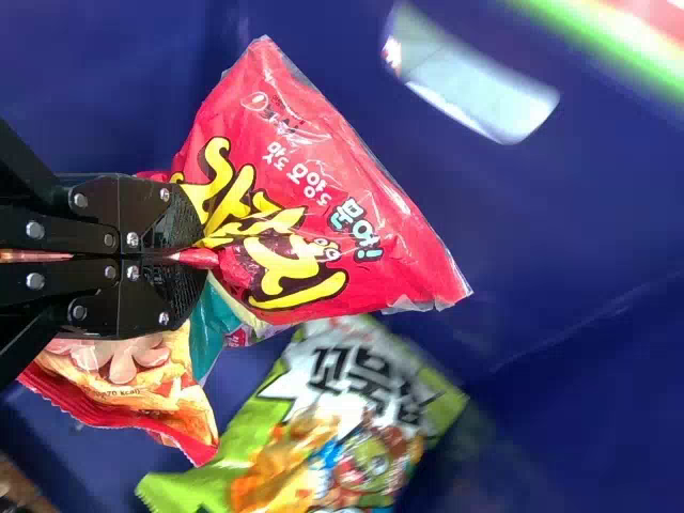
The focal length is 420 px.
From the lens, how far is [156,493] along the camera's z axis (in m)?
0.27

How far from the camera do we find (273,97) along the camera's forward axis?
7.04 inches

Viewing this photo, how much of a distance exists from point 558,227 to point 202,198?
0.22 metres

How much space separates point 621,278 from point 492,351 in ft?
0.42

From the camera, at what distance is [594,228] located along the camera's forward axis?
262 millimetres

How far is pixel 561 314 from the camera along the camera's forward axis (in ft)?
1.02

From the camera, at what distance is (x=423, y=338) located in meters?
0.40

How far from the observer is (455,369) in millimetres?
399

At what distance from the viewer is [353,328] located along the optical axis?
394mm

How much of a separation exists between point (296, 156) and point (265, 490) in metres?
0.23

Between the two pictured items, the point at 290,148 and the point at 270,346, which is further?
the point at 270,346

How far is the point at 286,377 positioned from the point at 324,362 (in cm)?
3.4

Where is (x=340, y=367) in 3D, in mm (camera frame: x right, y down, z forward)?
(-5, 97, 359)

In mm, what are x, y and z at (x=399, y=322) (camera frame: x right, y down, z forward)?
(50, 65, 403)

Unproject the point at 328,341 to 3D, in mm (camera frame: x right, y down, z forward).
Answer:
(-16, 79, 379)

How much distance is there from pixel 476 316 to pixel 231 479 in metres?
0.23

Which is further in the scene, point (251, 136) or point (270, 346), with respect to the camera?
point (270, 346)

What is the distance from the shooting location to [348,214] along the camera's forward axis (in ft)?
0.54

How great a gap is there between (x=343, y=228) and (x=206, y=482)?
0.23 m

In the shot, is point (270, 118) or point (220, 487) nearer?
point (270, 118)

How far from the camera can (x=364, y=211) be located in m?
0.17
